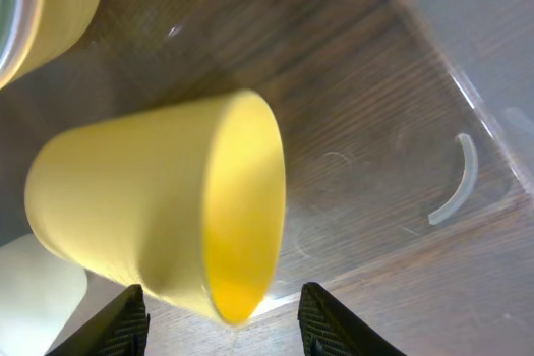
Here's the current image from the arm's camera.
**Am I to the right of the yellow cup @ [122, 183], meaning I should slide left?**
Yes.

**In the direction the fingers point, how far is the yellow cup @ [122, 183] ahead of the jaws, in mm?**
21

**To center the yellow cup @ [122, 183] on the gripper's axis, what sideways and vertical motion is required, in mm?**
31 to the left, 27 up

